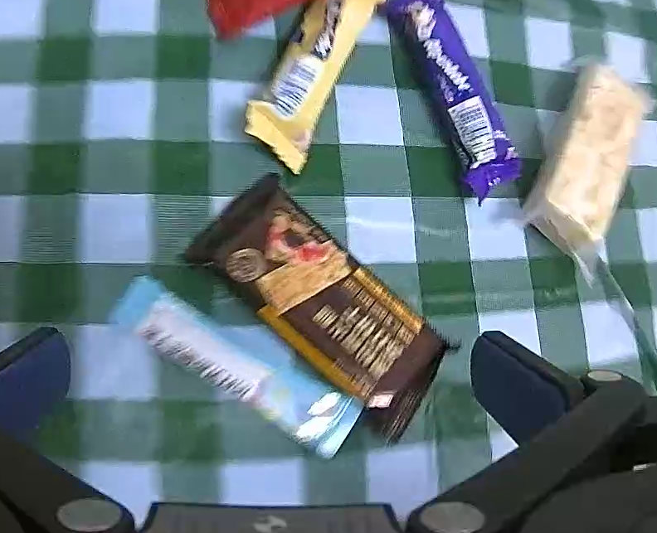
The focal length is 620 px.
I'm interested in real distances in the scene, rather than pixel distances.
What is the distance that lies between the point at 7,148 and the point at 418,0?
219mm

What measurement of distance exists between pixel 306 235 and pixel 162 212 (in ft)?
0.208

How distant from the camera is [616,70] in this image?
0.340 metres

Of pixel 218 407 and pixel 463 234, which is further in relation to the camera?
pixel 463 234

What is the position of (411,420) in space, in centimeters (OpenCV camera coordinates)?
(3.7, 6.8, 26.5)

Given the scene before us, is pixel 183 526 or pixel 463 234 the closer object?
pixel 183 526

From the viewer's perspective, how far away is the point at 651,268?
315mm

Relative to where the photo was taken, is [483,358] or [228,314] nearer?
[483,358]

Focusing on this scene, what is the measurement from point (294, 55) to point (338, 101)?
0.035m

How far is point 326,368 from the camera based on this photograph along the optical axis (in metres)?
0.248

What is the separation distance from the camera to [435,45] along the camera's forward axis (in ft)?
0.942

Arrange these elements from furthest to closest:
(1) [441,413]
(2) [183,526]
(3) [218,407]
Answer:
(1) [441,413]
(3) [218,407]
(2) [183,526]

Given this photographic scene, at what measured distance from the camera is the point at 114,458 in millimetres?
232

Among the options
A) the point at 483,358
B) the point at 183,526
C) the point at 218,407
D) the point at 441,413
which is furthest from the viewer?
the point at 441,413

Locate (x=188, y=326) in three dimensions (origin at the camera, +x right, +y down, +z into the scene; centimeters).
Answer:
(-5.7, 2.5, 24.8)

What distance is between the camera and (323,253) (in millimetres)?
258

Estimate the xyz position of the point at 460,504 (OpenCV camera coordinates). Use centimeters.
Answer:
(1.6, 2.8, 6.7)

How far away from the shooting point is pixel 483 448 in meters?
0.270

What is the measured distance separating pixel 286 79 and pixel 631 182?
208 millimetres

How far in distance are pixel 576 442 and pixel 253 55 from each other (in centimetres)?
25.2

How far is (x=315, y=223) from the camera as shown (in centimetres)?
26.1

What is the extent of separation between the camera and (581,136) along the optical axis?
294 mm

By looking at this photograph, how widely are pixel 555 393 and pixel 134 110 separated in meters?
0.228
